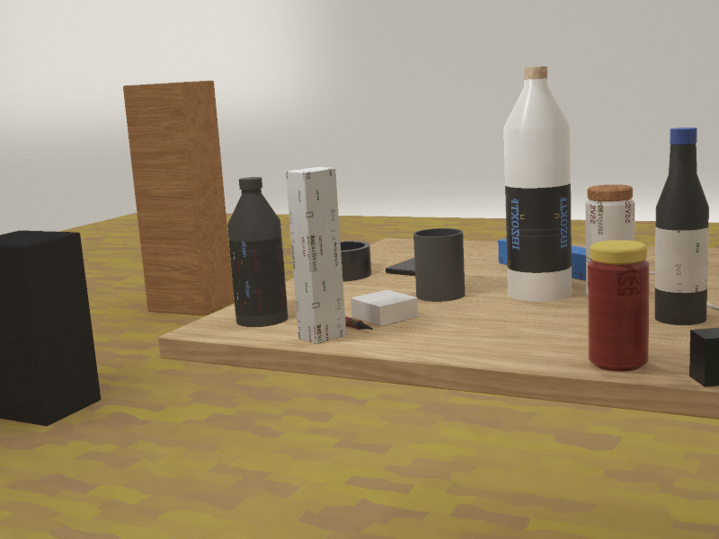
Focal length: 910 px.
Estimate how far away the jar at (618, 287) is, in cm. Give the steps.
True span ≈ 13.4 cm
Edge pixels: (618, 240), (618, 370)
Span in the image = 370 - 240 = 130 px
Depth = focal length × true span / span in the image = 910 × 13.4 / 130 = 93.8 cm
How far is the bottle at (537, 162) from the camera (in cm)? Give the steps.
True span ≈ 31.2 cm
Edge pixels: (535, 66), (541, 301)
Span in the image = √((541 - 535)² + (301 - 66)²) = 235 px
Depth = focal length × true span / span in the image = 910 × 31.2 / 235 = 120.8 cm
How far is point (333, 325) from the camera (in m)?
1.110
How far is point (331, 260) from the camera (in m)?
1.094
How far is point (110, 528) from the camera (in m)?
2.117
